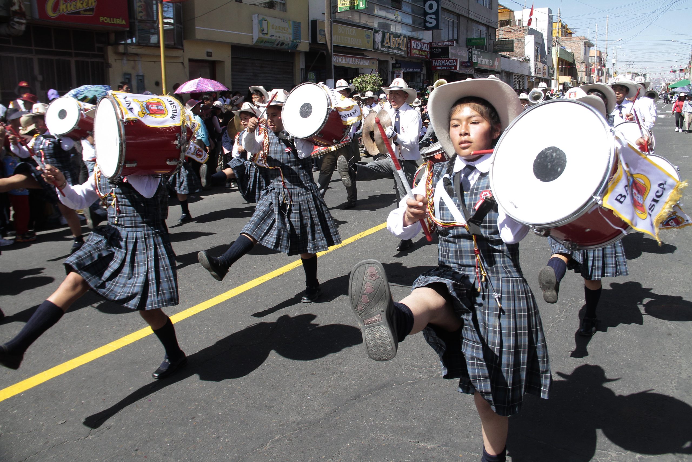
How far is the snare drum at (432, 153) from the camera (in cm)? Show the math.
Edges: (421, 157), (442, 148)
Physical size ≈ 10.6 cm
Apparent size = √((442 - 421)² + (157 - 148)²) = 23 px
Focal length ≈ 530 px
Distance from the camera = focal length × physical size / apparent size = 530 × 10.6 / 23 = 244.3 cm
